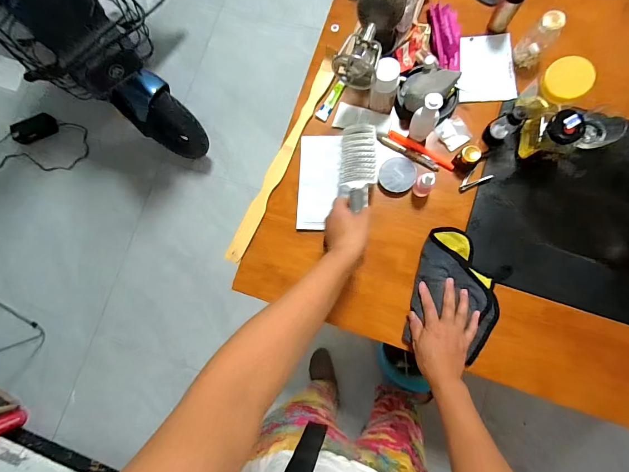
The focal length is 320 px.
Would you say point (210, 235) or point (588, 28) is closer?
point (588, 28)

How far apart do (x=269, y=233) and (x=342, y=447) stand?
383mm

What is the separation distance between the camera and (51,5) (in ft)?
3.020

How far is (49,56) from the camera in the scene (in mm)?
989

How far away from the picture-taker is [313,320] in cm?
39.2

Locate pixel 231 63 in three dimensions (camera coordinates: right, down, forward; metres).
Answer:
(-0.363, -0.764, 1.431)

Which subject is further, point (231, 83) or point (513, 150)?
point (231, 83)

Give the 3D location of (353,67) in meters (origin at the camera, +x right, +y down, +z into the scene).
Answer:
(0.066, -0.282, 0.537)

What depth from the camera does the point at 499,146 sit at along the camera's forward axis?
60.1 centimetres

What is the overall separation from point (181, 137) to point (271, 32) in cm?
64.3

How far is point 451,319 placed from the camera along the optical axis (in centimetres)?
54.0

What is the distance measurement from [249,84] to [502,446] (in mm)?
1778

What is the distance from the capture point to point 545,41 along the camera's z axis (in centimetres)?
58.1

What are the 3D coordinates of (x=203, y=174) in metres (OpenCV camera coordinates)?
(-0.483, -0.267, 1.407)

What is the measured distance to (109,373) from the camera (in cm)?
135.5

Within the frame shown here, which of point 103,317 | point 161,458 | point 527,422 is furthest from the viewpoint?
point 103,317

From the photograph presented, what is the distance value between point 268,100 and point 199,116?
308 mm

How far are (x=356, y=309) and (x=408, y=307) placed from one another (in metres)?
0.094

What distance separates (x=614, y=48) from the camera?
0.612 m

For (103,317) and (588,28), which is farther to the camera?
(103,317)

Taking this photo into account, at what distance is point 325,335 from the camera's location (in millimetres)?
1298

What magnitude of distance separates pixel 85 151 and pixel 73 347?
888 mm

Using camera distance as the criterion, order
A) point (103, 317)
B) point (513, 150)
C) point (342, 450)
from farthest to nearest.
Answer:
point (103, 317)
point (513, 150)
point (342, 450)
